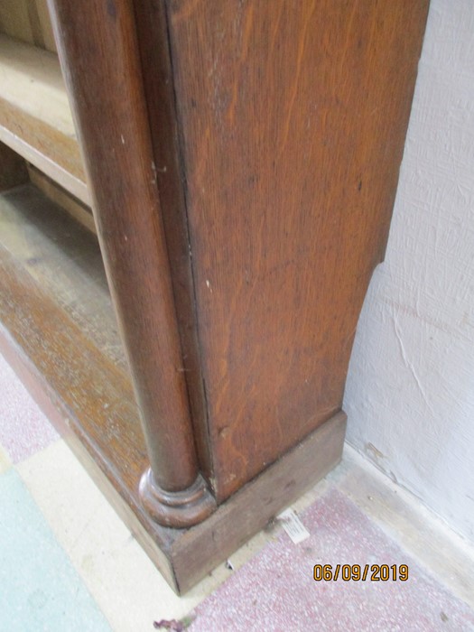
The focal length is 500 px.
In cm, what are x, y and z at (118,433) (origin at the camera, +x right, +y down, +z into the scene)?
(-18, 18, 74)

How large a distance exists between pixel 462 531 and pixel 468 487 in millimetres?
93

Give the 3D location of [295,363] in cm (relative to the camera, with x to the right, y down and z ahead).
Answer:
(7, 6, 62)

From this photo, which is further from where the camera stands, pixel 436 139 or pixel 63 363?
pixel 63 363

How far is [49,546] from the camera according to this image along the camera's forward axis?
0.78m

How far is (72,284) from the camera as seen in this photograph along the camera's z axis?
3.35 feet

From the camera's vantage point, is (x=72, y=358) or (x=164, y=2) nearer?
(x=164, y=2)

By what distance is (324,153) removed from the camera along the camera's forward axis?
1.50 feet

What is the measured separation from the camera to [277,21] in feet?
1.18

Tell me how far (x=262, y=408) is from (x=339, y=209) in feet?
0.86

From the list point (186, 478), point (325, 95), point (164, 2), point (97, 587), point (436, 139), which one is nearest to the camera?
point (164, 2)

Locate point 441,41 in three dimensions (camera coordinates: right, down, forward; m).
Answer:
(0.19, -0.26, 0.47)

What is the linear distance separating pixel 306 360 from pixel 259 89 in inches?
13.9

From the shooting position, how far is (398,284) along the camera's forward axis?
64 cm

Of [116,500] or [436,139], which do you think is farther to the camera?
[116,500]

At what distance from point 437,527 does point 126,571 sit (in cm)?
48

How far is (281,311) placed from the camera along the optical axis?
544 millimetres

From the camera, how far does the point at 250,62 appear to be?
36 centimetres

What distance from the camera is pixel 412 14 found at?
1.47ft

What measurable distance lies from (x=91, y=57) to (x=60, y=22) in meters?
0.03

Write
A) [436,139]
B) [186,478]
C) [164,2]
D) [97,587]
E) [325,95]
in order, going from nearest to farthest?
[164,2] < [325,95] < [436,139] < [186,478] < [97,587]

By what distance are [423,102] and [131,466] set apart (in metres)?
0.58

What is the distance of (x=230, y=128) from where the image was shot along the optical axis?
377 mm
